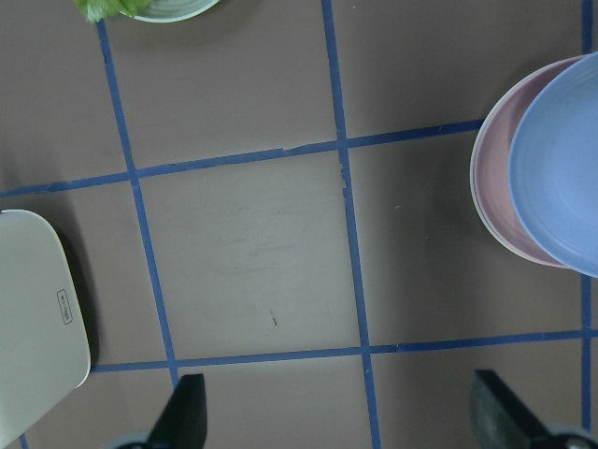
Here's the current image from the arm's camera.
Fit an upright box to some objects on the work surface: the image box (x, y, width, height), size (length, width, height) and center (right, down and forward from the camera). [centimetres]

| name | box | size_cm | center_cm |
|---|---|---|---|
| pink bowl | [470, 56, 114, 212] | [20.1, 9.5, 2.6] | [21.7, -5.6, 43.1] |

